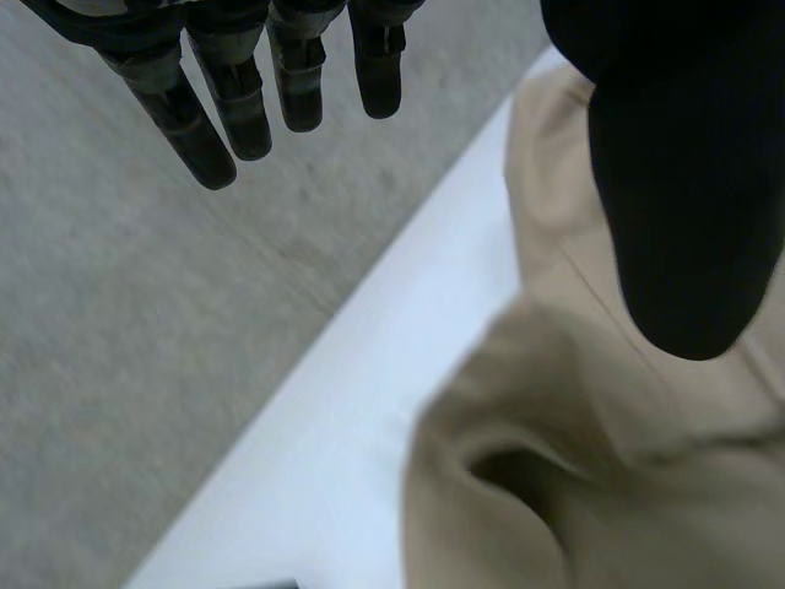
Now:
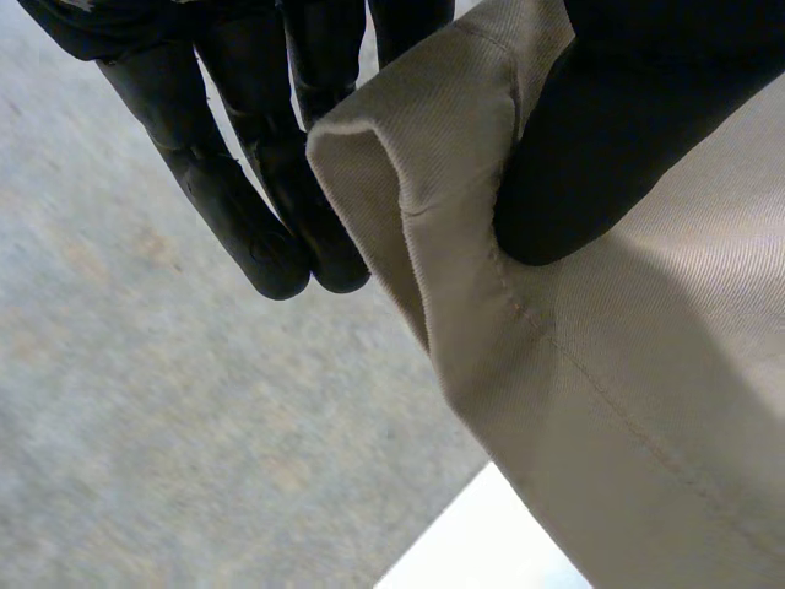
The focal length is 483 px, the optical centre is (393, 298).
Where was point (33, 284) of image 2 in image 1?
out of view
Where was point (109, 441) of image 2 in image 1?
out of view
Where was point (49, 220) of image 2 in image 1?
out of view
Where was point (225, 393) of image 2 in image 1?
[16, 376]
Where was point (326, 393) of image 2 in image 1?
[118, 363]
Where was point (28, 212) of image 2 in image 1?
out of view
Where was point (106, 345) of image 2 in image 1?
out of view
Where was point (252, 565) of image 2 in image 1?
[65, 516]
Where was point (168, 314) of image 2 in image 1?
out of view
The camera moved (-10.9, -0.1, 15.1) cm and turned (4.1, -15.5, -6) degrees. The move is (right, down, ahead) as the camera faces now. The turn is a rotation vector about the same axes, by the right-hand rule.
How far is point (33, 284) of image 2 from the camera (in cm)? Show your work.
In image 1: out of view, so can't triangulate
Estimated depth ≈ 44.0 cm
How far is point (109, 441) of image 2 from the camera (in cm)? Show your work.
In image 1: out of view, so can't triangulate
Estimated depth ≈ 45.8 cm
